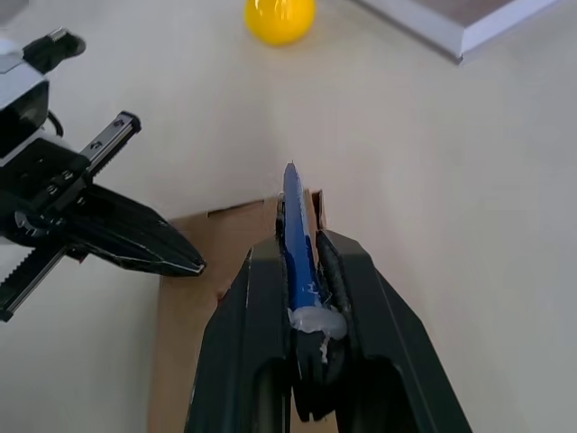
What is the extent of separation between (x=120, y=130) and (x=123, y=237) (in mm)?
67

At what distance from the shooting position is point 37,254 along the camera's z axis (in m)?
0.179

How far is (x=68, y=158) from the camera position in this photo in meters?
0.173

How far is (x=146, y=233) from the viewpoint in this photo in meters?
0.172

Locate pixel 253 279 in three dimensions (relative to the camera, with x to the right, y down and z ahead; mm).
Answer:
(-5, 12, 69)

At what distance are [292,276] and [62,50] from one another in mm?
172

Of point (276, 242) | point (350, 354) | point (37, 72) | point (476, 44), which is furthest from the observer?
point (476, 44)

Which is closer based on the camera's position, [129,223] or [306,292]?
[306,292]

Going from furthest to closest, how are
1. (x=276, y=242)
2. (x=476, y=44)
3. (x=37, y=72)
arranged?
(x=476, y=44)
(x=37, y=72)
(x=276, y=242)

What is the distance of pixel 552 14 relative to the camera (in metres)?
0.307

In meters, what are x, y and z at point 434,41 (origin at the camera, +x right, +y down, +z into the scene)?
(0.141, -0.161, 0.324)

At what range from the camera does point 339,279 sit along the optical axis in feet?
0.232

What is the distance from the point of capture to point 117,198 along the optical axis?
18.1 cm

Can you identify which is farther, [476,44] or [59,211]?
[476,44]

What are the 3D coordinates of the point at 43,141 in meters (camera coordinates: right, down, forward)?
(-0.115, -0.036, 0.170)

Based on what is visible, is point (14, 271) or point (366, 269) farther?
point (14, 271)

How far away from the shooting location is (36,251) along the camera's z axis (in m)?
0.179

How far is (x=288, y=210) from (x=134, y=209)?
109mm

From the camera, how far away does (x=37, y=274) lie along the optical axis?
0.575 ft

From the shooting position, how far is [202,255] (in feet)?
0.622

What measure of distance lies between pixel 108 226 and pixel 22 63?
77mm

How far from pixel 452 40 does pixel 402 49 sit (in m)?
0.042
